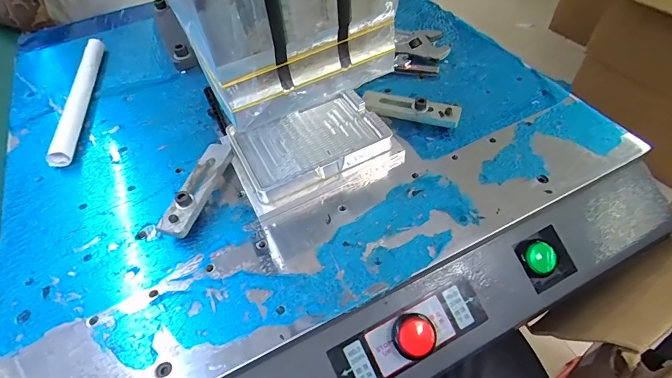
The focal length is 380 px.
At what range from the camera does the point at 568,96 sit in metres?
0.505

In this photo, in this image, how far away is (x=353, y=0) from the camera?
312 millimetres

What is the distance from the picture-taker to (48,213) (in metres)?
0.466

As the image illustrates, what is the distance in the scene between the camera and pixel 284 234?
42.4 cm

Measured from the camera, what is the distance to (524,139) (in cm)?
48.0

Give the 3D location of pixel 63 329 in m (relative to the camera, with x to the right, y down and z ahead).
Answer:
(-0.268, 0.138, 0.373)

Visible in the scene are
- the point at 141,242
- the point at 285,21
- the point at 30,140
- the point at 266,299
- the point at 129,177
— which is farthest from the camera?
the point at 30,140

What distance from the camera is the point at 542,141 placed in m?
0.474

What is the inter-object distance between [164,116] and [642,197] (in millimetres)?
646

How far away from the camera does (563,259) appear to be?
43.5 centimetres

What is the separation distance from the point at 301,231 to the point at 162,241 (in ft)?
0.516

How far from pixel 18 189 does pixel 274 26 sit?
430 mm

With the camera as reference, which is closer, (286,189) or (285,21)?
(285,21)

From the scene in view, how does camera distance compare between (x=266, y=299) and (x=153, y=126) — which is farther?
(x=153, y=126)

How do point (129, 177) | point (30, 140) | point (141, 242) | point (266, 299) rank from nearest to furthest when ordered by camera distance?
point (266, 299) → point (141, 242) → point (129, 177) → point (30, 140)

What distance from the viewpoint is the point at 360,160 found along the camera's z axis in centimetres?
46.0

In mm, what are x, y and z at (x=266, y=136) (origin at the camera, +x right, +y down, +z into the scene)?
(-89, -67, 485)

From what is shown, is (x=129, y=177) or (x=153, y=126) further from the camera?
(x=153, y=126)

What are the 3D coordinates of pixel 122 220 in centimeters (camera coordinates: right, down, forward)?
(-25.3, 3.7, 45.0)

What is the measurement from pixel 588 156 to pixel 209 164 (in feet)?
1.512

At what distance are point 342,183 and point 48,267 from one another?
339 millimetres

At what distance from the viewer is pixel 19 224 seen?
17.96 inches

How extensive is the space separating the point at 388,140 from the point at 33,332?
0.425 m
